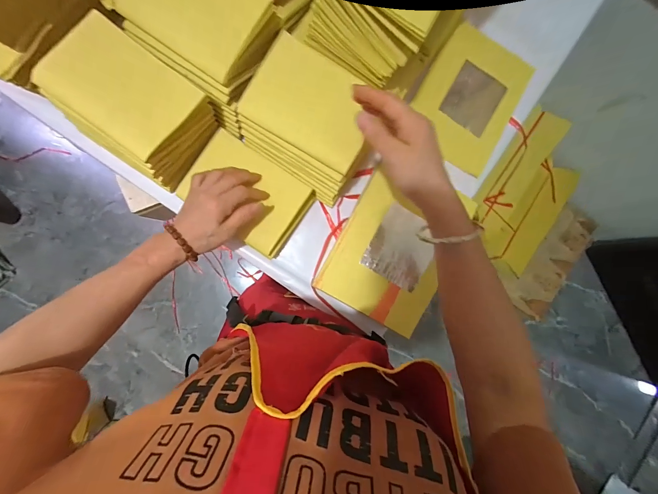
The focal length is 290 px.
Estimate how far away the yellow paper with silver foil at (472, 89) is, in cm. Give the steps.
Edge pixels: (507, 49), (446, 160)
True size: about 21.3 cm
Size in the image = sqrt((507 - 446)^2 + (160 - 49)^2) = 127 px
Depth = focal length * true size / size in the image = 290 * 21.3 / 127 = 48.6 cm
